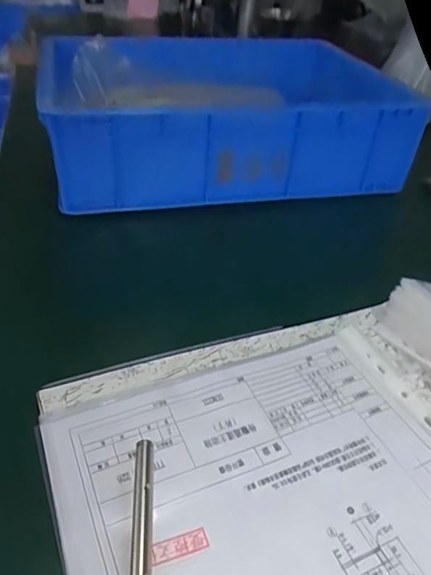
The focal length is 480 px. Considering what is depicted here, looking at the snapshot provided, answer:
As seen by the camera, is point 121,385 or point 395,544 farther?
point 121,385

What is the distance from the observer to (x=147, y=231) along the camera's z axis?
518mm

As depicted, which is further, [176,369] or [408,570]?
[176,369]

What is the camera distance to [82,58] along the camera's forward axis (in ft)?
1.935

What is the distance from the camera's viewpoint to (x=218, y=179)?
1.724 feet

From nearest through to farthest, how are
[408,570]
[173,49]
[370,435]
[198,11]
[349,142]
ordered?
1. [408,570]
2. [370,435]
3. [349,142]
4. [173,49]
5. [198,11]

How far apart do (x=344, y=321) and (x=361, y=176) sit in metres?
0.227

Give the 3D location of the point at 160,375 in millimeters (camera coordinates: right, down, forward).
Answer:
(-38, 61, 331)

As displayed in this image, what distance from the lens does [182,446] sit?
0.284m

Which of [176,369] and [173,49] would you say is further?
[173,49]

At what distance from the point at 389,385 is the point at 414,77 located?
0.535 meters

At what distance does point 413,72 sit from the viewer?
683 millimetres

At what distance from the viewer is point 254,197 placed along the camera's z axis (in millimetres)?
537

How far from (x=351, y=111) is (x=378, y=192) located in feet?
0.366

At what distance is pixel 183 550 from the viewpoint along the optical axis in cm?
23.8

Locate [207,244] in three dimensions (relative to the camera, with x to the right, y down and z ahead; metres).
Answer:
(-0.009, -0.050, 0.565)

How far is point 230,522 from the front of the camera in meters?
0.250

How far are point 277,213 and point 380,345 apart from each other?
22.3 cm

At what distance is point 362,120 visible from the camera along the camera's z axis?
1.634 feet

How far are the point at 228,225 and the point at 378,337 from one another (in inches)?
9.28

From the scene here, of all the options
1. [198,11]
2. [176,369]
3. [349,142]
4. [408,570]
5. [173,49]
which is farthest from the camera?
[198,11]

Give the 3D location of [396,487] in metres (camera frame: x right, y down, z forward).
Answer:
(0.103, 0.114, 0.271)

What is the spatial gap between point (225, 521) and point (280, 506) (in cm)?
3.2
